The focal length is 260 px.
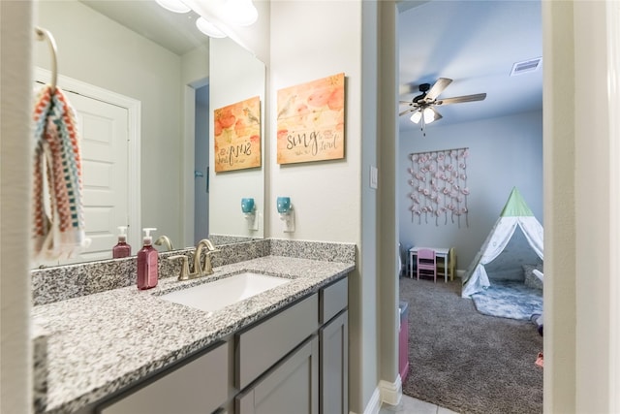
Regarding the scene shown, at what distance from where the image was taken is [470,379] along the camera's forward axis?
1793mm

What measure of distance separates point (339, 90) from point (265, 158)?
0.61 m

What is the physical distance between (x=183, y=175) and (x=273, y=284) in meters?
0.70

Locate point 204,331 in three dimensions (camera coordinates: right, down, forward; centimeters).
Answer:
(-25, 30, 62)

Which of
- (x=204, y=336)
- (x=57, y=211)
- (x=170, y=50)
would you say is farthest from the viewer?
(x=170, y=50)

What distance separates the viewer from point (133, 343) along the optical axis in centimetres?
55

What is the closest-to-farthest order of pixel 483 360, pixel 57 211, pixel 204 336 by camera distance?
1. pixel 57 211
2. pixel 204 336
3. pixel 483 360

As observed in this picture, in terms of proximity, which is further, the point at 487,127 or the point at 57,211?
the point at 487,127

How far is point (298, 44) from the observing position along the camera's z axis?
5.16ft

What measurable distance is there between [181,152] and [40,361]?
3.54 feet

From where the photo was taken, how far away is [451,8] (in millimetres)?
2037

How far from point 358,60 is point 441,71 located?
2143 millimetres

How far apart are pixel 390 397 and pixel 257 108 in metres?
1.99

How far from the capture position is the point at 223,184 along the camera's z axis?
1550 mm

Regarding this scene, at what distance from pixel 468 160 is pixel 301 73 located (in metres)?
4.09

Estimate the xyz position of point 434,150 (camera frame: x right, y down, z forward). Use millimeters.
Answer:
(2298, -1037, 4770)

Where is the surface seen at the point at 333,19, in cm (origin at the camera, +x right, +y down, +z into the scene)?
(13, -105, 145)

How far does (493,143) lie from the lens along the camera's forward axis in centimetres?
436

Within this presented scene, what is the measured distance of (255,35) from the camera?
158 cm

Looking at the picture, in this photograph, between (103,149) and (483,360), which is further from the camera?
(483,360)

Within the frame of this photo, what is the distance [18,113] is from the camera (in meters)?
0.31

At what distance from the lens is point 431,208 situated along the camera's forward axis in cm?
478
